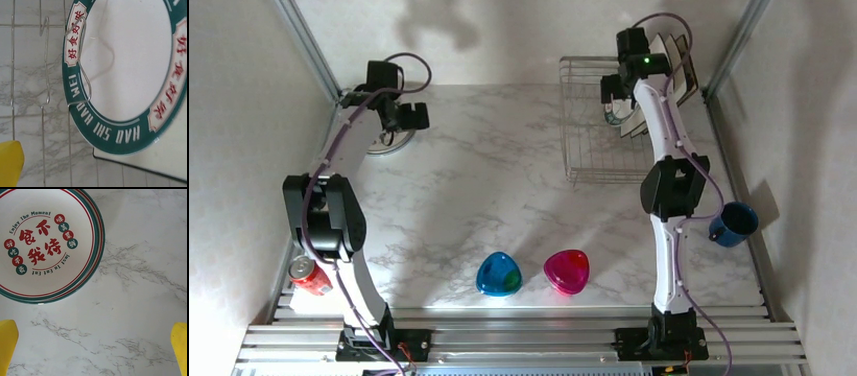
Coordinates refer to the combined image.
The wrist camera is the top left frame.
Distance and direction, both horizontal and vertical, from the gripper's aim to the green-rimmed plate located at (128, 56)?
Adjust 9mm to the right and 18mm up.
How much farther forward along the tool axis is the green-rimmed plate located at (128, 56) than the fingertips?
Roughly 93mm.
